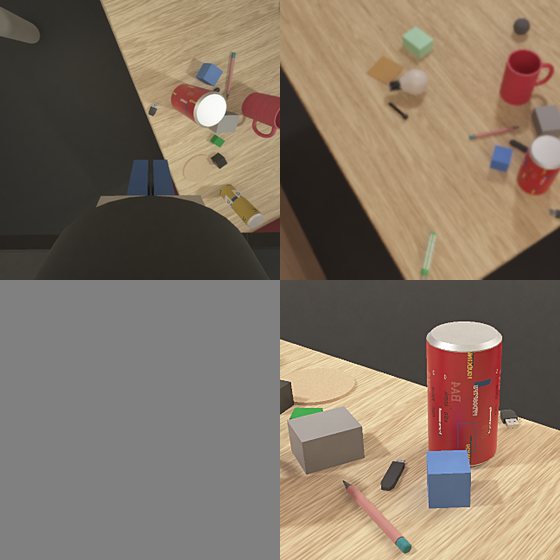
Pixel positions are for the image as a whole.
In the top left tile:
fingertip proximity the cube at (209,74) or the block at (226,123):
the cube
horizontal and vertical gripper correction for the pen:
right 19.3 cm, up 6.7 cm
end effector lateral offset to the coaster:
right 14.2 cm
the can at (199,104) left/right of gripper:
right
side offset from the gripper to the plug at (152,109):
right 0.6 cm
